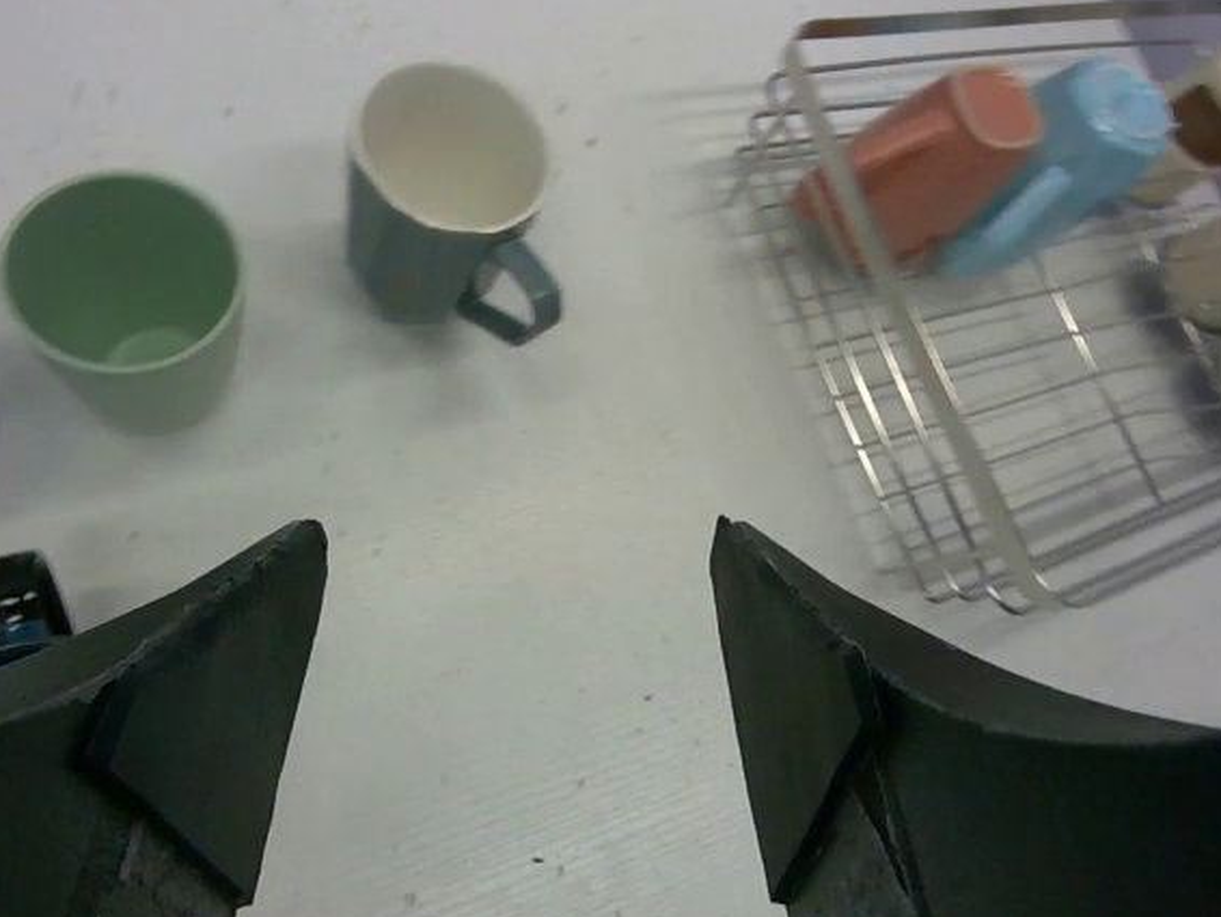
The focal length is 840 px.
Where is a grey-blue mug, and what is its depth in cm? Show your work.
Position in the image: (449, 152)
Endpoints: (454, 65), (454, 311)
Apparent span = 311 − 65 = 246 px
True span ≈ 10.4 cm
Depth = focal length × true span / apparent span = 840 × 10.4 / 246 = 35.5 cm
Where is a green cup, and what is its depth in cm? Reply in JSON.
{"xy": [119, 264], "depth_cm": 32.9}
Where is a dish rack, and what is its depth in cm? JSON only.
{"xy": [1025, 421], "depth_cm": 52.7}
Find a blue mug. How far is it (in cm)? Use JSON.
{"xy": [1107, 115], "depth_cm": 42.5}
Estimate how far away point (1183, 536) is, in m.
0.54
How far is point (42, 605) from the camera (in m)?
0.27
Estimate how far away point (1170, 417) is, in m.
0.57
